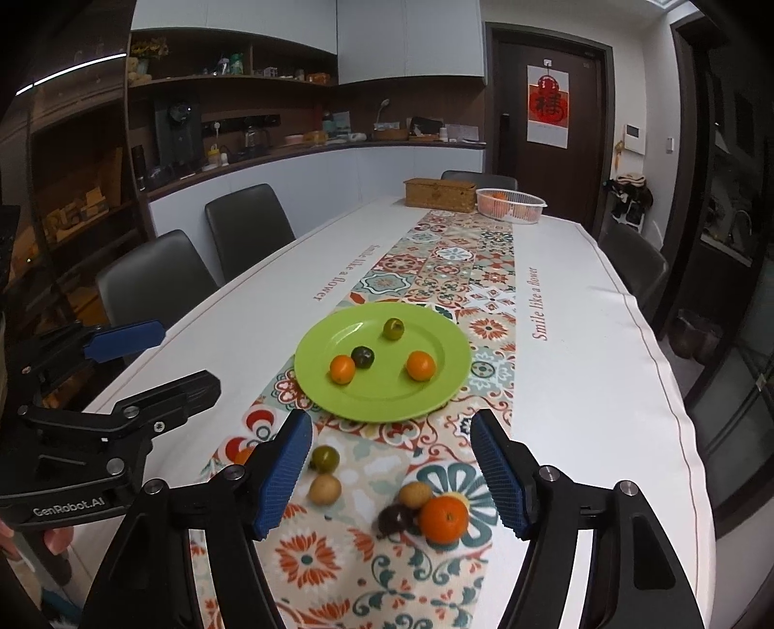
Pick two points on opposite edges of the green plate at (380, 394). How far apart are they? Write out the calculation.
True size ≈ 21.3 cm
Edge pixels: (294, 362), (470, 362)
Apparent size = 470 − 294 = 176 px
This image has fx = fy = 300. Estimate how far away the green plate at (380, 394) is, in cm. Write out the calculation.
Distance from the camera = focal length × true size / apparent size = 300 × 21.3 / 176 = 36.3 cm
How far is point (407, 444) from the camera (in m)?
0.28
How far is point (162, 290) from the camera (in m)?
0.71
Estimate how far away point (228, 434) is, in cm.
28.7
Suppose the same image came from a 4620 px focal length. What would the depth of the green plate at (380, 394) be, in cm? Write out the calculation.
Distance from the camera = focal length × true size / apparent size = 4620 × 21.3 / 176 = 559.1 cm
